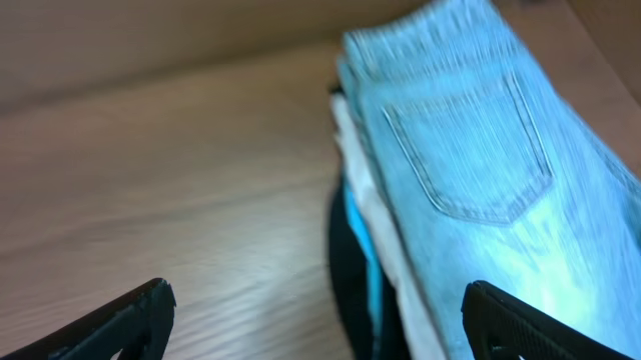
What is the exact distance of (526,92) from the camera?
299mm

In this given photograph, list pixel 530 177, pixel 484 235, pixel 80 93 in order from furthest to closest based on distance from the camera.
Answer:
pixel 80 93 → pixel 530 177 → pixel 484 235

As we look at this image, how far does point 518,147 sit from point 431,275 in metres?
0.15

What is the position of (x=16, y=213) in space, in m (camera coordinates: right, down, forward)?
(-0.299, 0.035, 0.320)

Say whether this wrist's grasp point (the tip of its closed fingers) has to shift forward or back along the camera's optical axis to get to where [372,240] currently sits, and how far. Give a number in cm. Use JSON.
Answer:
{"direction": "forward", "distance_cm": 20.6}

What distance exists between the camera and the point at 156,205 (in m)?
0.33

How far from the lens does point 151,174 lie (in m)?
0.34

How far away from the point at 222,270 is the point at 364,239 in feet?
0.46

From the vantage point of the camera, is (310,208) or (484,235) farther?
(310,208)

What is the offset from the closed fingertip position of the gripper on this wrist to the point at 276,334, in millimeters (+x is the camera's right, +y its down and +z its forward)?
(-37, 109, 204)

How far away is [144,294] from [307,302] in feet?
0.81

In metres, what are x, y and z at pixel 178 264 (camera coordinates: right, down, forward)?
(-0.134, 0.083, 0.313)

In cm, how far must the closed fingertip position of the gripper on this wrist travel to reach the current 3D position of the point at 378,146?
20.6

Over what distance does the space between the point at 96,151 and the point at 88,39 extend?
112mm

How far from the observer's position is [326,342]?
0.30 meters

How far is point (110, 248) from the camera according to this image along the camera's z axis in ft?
1.03

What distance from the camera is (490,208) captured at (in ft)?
0.90

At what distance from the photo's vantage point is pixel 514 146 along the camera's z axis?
0.29 meters

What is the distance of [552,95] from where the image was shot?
0.29m

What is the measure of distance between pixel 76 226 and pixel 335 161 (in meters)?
0.27

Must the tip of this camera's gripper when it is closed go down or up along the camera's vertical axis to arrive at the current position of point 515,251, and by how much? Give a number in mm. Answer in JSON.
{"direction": "down", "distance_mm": 24}

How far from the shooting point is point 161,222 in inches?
12.81

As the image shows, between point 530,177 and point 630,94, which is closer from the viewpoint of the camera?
point 530,177

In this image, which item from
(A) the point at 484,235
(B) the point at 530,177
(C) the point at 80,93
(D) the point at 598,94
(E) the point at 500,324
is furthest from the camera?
(D) the point at 598,94

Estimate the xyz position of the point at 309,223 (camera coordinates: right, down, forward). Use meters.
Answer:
(-0.008, 0.046, 0.333)

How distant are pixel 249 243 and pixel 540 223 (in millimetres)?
262

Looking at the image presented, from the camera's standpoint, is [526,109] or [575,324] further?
[526,109]
